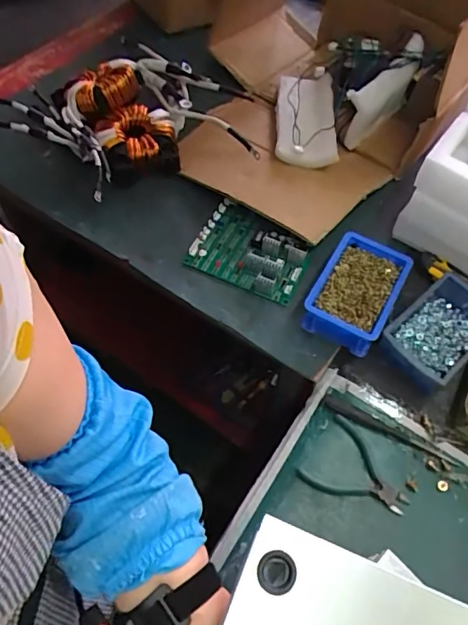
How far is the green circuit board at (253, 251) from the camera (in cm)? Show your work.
Edge pixels: (200, 229), (300, 276)
Real span across the view ≈ 15.4 cm
Apparent span = sqrt((300 - 200)^2 + (276 - 229)^2) = 110 px
Focal length ≈ 470 px
Distance = focal length * real span / apparent span = 470 * 15.4 / 110 = 65.8 cm
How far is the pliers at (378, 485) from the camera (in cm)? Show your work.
Edge pixels: (335, 414), (402, 515)
Real span across the view ≈ 13.2 cm
Apparent span = sqrt((402 - 335)^2 + (515 - 414)^2) = 121 px
Distance = focal length * real span / apparent span = 470 * 13.2 / 121 = 51.3 cm
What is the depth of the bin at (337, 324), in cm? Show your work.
Edge pixels: (379, 243), (331, 339)
Real span across the view ≈ 14.3 cm
Apparent span = sqrt((379 - 331)^2 + (339 - 243)^2) = 107 px
Distance = focal length * real span / apparent span = 470 * 14.3 / 107 = 62.8 cm
